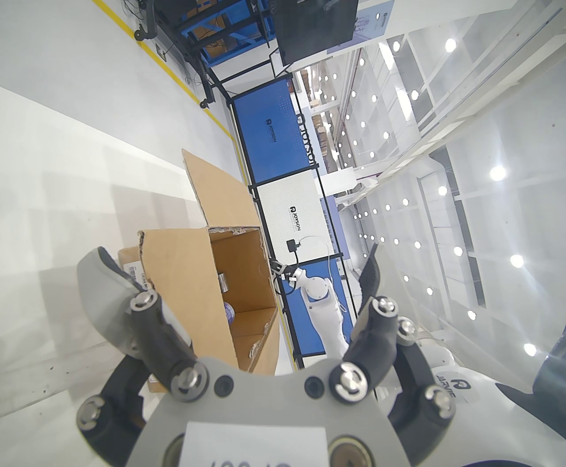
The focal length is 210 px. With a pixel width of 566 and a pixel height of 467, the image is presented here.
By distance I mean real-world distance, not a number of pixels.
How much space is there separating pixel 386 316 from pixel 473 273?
5.89 m

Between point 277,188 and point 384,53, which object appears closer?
point 277,188

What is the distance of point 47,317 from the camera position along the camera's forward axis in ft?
0.68

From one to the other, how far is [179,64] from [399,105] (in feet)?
14.38

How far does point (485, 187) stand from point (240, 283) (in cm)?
493.0

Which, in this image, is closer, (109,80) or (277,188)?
(109,80)

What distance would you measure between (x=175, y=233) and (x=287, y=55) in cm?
278.7

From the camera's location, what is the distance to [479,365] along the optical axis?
4038mm

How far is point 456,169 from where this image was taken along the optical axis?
13.046 feet

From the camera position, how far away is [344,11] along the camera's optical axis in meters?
1.80

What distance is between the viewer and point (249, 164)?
135.38 inches

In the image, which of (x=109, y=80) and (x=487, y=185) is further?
(x=487, y=185)

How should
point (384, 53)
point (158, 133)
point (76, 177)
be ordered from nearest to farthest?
point (76, 177), point (158, 133), point (384, 53)

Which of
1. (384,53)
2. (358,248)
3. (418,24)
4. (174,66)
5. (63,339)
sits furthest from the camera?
(358,248)

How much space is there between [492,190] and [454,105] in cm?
158.6

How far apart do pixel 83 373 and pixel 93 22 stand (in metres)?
1.90

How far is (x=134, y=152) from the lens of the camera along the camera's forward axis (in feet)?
1.36

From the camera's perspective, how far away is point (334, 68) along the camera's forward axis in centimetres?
519.3

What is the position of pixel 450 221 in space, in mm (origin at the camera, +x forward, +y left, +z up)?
(4349, -3848, 343)

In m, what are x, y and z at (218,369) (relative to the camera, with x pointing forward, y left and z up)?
(0.063, 0.016, -0.040)

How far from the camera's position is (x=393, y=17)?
2399 mm

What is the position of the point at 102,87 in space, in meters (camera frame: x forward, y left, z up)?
(1.107, 0.944, 0.840)

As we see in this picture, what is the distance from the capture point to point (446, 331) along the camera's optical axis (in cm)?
489.0
